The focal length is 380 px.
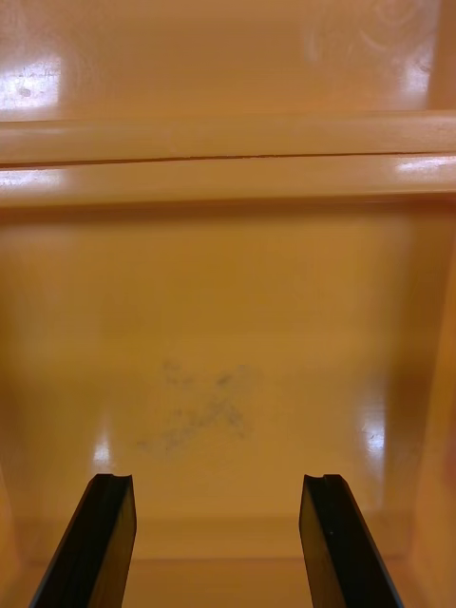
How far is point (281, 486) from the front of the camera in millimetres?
269

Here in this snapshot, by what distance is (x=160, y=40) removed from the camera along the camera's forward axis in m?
0.189

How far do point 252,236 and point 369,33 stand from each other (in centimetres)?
11.7

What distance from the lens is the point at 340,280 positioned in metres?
0.225

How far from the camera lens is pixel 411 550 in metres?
0.281

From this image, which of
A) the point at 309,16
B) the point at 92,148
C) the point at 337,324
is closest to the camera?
the point at 92,148

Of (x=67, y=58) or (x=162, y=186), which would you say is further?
(x=67, y=58)

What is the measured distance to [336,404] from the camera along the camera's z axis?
25.0cm

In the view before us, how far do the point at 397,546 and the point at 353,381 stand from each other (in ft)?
0.498

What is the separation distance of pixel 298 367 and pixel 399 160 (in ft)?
0.451

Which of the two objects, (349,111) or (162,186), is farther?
(349,111)

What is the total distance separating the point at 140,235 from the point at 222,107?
82mm

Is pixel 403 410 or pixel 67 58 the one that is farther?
pixel 403 410

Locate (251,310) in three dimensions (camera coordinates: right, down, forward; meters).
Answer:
(0.019, 0.004, 0.230)

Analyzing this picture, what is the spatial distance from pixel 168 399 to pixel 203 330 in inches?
2.14

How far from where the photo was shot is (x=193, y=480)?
10.49 inches

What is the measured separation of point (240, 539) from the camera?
0.282 metres

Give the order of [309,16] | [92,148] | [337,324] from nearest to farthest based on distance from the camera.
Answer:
[92,148] → [309,16] → [337,324]

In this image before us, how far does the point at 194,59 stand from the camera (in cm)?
19.2

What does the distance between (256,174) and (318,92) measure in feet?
0.280

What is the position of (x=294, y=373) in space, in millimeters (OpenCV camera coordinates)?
(48, 45, 243)

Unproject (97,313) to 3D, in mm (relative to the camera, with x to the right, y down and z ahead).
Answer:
(-75, 6, 231)

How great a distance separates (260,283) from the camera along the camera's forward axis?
0.741 feet
